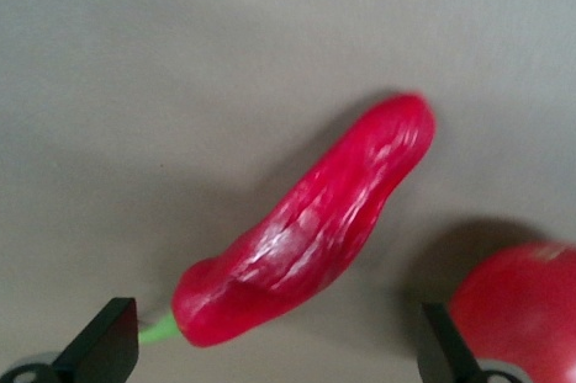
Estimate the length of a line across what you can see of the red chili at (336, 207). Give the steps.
Actual size: about 13.0 cm
Endpoints: (186, 340), (435, 121)
Size in pixels = sqrt((435 - 186)^2 + (340 - 121)^2) = 332 px
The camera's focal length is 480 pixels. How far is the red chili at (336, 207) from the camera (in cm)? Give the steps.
Distance = focal length * actual size / size in pixels = 480 * 13.0 / 332 = 18.8 cm
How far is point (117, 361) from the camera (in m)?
0.135
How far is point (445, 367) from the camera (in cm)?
11.8
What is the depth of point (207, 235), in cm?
21.5
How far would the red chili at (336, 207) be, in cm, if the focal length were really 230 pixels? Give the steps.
Distance = focal length * actual size / size in pixels = 230 * 13.0 / 332 = 9.0 cm
